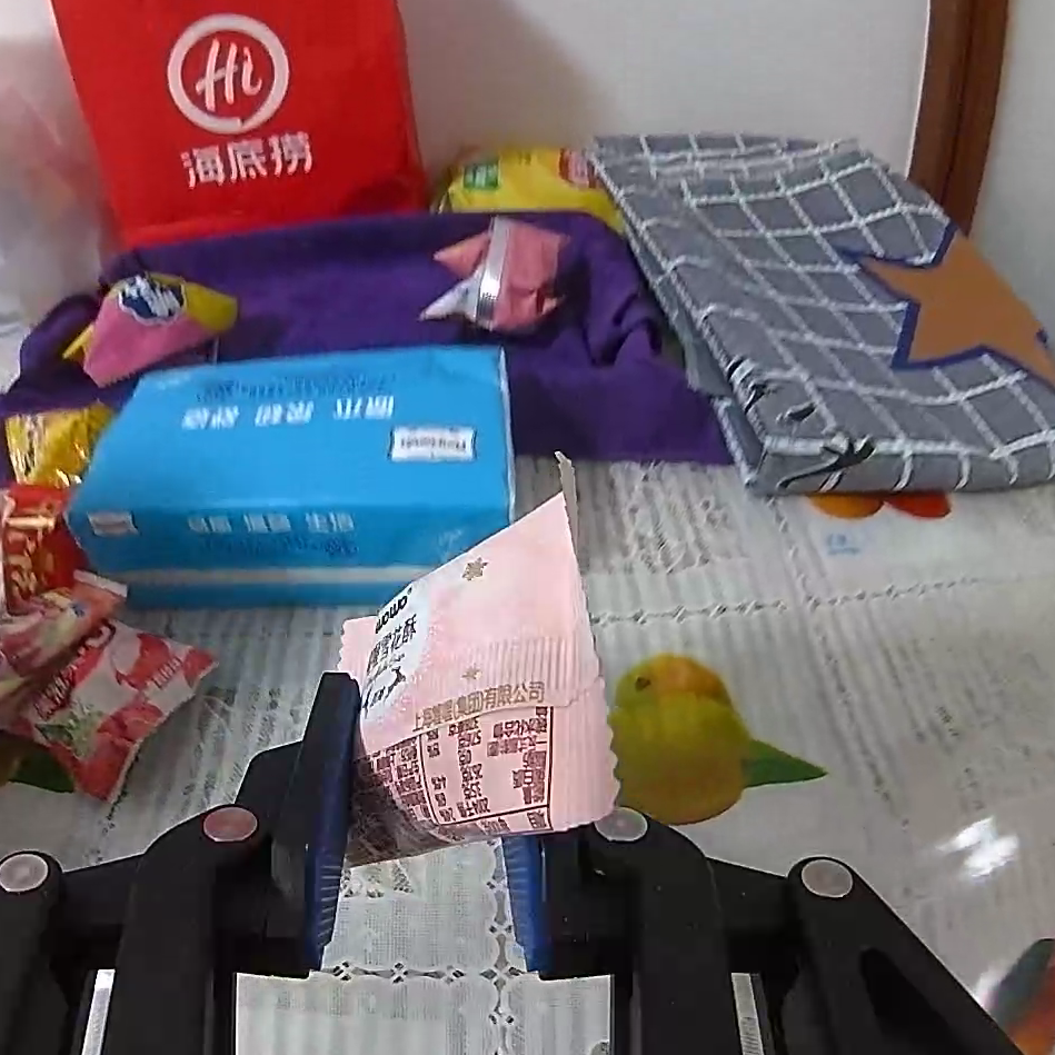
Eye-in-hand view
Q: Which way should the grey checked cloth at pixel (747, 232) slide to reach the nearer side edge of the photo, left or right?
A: right
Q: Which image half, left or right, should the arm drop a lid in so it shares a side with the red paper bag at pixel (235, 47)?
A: left
